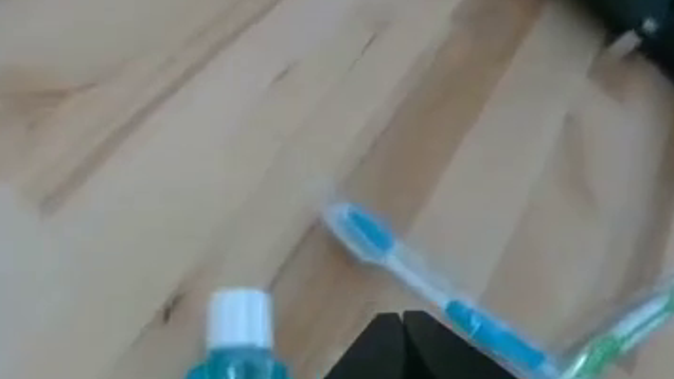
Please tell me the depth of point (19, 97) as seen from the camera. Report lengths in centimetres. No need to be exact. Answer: Approx. 23 centimetres.
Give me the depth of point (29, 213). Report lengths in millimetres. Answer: Approx. 210 millimetres.
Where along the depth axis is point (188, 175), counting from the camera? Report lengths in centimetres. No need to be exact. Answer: Approx. 24 centimetres.
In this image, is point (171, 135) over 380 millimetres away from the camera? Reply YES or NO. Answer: NO.
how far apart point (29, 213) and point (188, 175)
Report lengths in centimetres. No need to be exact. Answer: Approx. 6 centimetres.
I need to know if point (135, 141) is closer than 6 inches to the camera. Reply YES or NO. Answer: NO.
